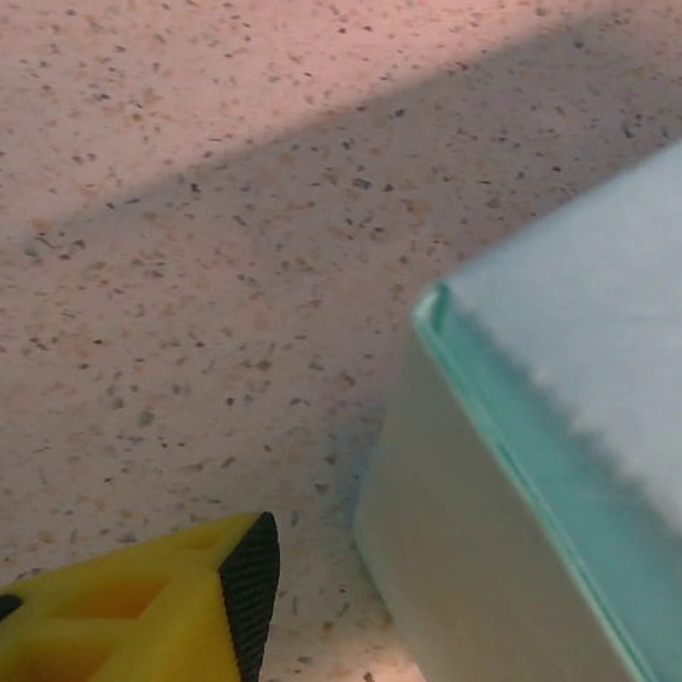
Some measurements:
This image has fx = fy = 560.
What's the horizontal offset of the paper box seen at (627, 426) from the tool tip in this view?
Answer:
2.1 cm to the right
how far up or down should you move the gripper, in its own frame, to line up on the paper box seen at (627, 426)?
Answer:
4.1 cm up
